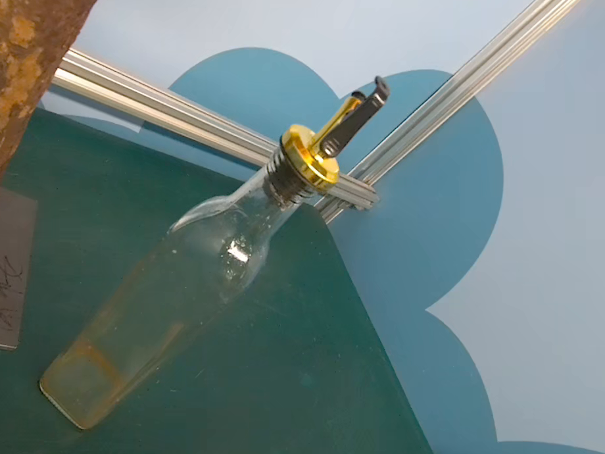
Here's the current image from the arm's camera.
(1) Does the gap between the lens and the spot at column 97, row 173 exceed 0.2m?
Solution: yes
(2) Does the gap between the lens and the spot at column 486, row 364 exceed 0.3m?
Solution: yes
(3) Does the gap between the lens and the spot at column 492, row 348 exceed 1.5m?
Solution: no
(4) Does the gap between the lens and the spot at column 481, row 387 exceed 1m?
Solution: no
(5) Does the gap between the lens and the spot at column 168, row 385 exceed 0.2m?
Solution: yes
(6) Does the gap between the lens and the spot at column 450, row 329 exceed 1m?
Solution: no
